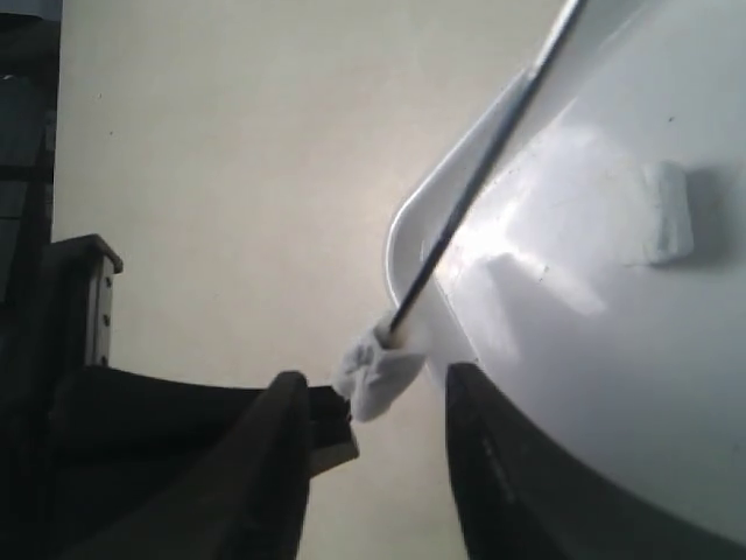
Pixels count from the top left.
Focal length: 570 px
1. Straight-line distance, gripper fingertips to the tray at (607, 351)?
0.093 meters
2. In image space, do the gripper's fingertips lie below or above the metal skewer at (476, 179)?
below
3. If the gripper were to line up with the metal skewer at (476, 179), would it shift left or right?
right
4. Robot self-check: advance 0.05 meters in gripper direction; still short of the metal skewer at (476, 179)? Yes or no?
yes
